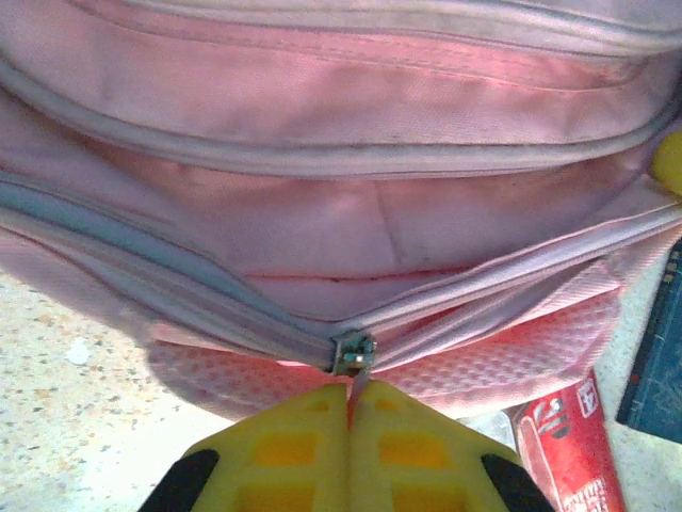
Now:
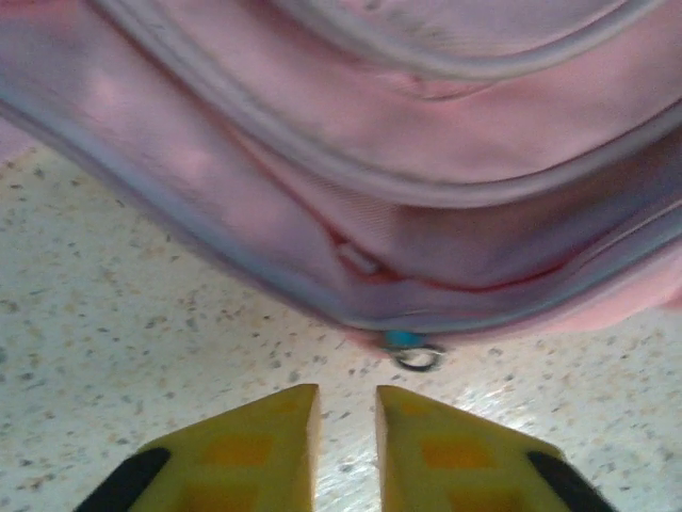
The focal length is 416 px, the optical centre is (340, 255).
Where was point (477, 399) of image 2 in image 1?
hidden
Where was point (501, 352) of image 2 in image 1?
hidden
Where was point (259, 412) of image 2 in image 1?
on the gripper
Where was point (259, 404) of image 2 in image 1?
on the gripper
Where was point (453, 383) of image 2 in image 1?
hidden
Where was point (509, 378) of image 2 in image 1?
hidden
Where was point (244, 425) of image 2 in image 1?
on the gripper
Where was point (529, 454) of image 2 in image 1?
on the gripper
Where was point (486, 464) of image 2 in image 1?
on the gripper
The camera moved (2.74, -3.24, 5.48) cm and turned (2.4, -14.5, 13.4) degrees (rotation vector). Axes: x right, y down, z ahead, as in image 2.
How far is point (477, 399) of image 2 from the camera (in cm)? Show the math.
Same point in image 1: hidden, so can't triangulate
Depth ≈ 14.2 cm
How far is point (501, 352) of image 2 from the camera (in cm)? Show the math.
Same point in image 1: hidden, so can't triangulate
Depth ≈ 14.4 cm
